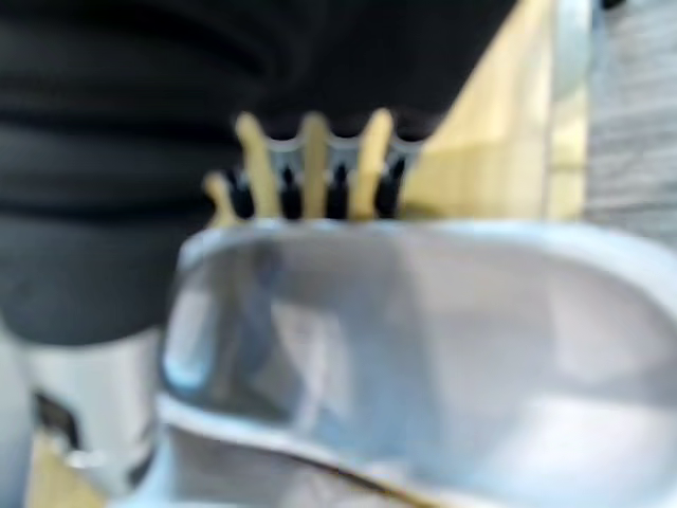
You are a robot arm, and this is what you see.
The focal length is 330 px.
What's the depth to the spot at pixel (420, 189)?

155 mm

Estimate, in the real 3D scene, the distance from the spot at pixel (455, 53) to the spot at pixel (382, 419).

114 mm

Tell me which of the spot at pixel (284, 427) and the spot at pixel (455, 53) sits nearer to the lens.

the spot at pixel (455, 53)

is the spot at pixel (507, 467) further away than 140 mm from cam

no

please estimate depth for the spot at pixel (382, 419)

123 mm

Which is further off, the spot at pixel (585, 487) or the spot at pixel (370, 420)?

the spot at pixel (370, 420)

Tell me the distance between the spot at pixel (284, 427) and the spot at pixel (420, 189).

117 mm

